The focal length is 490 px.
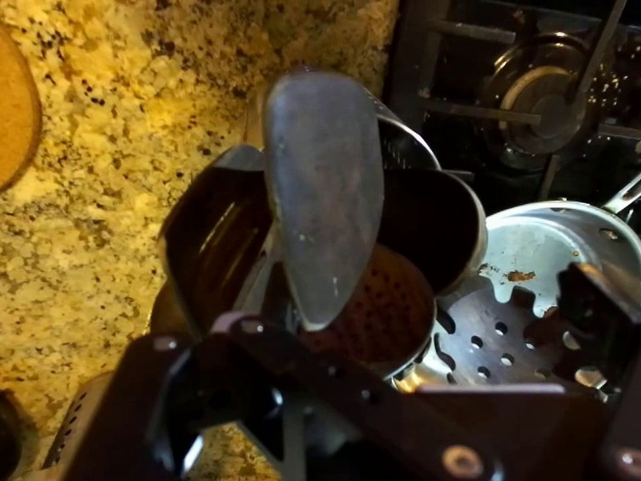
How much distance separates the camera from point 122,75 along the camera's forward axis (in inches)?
15.49

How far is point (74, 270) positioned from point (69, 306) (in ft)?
0.133

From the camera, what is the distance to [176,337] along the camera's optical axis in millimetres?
110

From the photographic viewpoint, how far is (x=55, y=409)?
1.730ft

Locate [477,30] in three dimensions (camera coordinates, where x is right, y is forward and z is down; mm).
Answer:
(124, 382, -166)

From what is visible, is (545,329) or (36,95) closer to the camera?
(545,329)

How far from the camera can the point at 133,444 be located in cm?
8.0

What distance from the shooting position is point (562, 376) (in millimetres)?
240

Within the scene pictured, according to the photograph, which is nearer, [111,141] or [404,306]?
[404,306]

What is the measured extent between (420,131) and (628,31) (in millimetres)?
228

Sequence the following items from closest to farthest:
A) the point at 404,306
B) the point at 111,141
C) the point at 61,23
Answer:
the point at 404,306 → the point at 61,23 → the point at 111,141

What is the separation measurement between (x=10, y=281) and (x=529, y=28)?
1.723 ft

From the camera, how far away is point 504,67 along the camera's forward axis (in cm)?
45.1

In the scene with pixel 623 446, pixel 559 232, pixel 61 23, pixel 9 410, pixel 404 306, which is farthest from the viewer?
pixel 9 410

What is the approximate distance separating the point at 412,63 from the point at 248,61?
0.134m

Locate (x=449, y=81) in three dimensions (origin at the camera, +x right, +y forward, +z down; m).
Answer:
(0.119, 0.445, -0.146)

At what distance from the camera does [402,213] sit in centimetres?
27.1

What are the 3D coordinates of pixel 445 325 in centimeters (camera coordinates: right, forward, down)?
(6.5, 25.1, 4.4)

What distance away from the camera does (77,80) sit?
0.391 m

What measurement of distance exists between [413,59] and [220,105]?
0.164 m

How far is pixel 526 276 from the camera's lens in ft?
1.631

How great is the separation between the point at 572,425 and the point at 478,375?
0.161 metres
